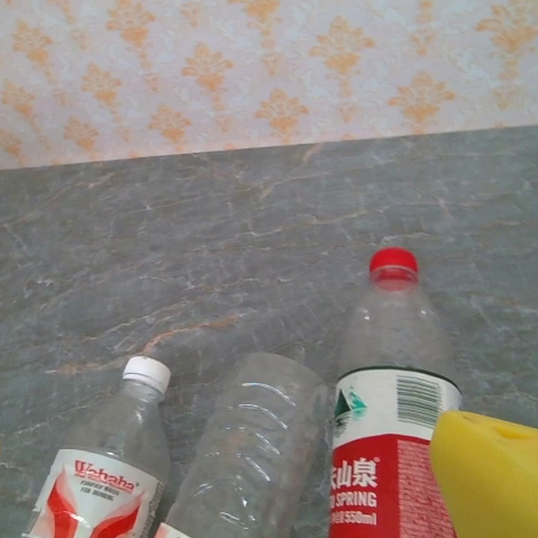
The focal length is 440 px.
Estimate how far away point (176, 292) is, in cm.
40.2
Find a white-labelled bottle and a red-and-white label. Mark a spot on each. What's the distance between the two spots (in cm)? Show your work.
White-labelled bottle: pixel (395, 370), depth: about 23.4 cm
Red-and-white label: pixel (97, 497), depth: about 23.3 cm
Offset across the image: about 17.4 cm
Depth offset = 23.4 - 23.3 = 0.1 cm
Distance = sqrt(offset across the image^2 + depth offset^2) = sqrt(17.4^2 + 0.1^2) = 17.4 cm
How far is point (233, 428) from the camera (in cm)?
23.7
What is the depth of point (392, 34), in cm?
39.8
